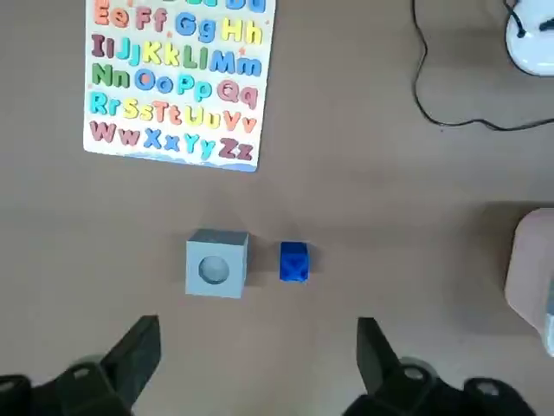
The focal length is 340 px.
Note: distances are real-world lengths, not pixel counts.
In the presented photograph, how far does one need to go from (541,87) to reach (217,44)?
53.2 centimetres

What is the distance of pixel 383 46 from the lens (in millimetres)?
537

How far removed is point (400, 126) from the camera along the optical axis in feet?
1.84

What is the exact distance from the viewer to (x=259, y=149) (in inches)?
22.54

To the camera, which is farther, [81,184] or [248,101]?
[81,184]

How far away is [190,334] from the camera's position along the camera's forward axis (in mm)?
647

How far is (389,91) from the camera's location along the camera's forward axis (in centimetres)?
55.1

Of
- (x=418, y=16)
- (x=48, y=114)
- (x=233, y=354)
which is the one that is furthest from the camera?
(x=233, y=354)

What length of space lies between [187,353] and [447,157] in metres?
0.60

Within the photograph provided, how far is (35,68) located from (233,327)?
0.56 metres

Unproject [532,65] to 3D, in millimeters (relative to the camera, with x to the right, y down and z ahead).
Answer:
(403, -234, 528)

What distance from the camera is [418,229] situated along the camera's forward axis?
23.49 inches

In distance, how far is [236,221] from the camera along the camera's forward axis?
60.0 centimetres

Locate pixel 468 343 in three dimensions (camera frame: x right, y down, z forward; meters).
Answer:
(0.366, 0.251, 0.640)

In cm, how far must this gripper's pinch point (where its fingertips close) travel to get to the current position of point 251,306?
49.5

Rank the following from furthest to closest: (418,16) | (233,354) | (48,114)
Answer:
(233,354) → (48,114) → (418,16)

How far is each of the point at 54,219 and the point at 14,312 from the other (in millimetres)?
213

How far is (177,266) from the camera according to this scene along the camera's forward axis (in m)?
0.62

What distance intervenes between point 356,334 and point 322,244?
0.625ft

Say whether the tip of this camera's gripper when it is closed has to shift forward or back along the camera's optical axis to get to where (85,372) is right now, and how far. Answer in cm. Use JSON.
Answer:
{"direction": "back", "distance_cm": 5.9}

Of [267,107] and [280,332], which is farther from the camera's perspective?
[280,332]

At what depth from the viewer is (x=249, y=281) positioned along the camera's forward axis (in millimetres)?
623

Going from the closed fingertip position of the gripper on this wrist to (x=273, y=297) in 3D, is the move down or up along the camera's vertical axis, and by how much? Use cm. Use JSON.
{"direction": "down", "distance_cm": 10.8}

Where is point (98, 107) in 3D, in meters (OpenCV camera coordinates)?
(-0.304, -0.177, 0.563)

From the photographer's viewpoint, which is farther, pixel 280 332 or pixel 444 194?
pixel 280 332

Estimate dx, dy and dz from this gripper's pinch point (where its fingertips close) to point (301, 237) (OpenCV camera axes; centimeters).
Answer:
(5.0, -0.6, 44.8)

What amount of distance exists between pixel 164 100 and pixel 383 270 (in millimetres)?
485
